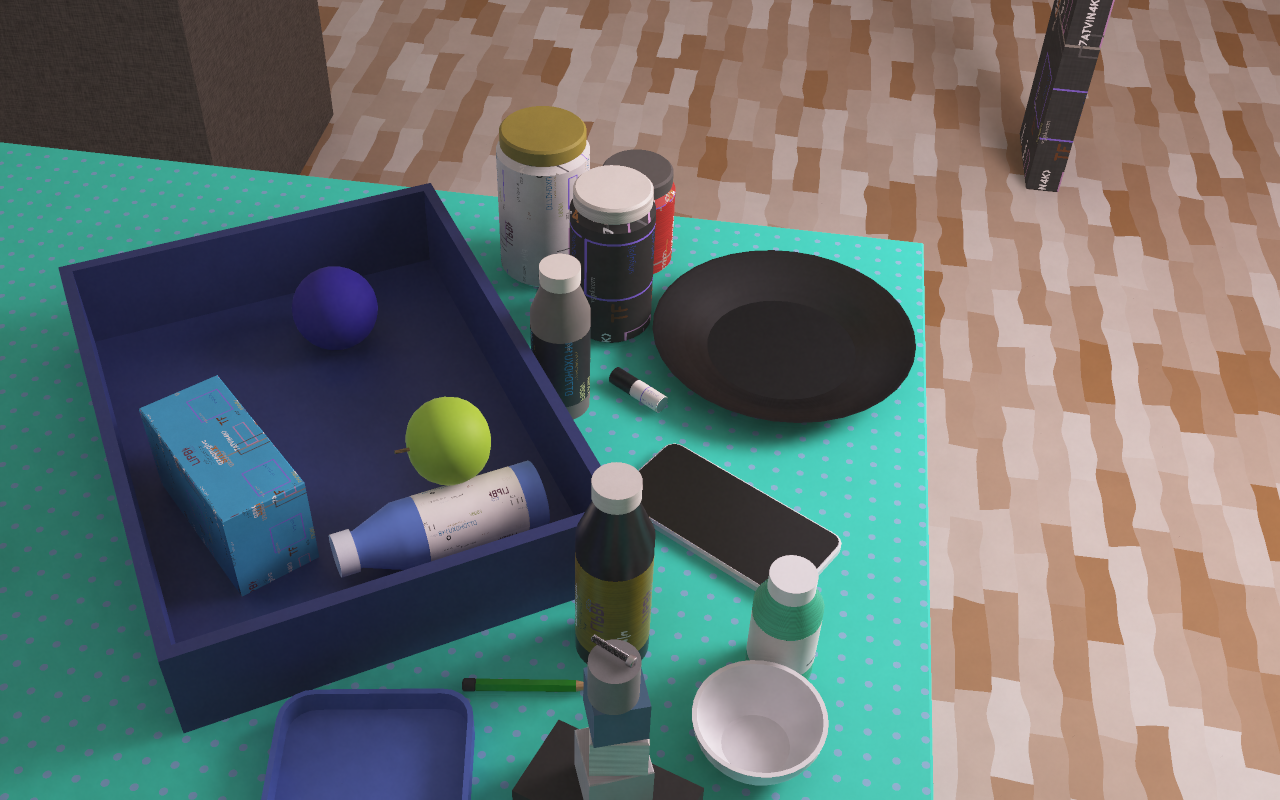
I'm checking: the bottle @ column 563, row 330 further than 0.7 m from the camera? Yes
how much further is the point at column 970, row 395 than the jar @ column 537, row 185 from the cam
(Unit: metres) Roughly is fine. Roughly 1.04 m
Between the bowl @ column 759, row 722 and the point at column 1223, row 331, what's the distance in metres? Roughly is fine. Roughly 1.69 m
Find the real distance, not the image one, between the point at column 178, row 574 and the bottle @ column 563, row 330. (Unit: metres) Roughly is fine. Roughly 0.32 m
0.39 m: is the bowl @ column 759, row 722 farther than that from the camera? Yes
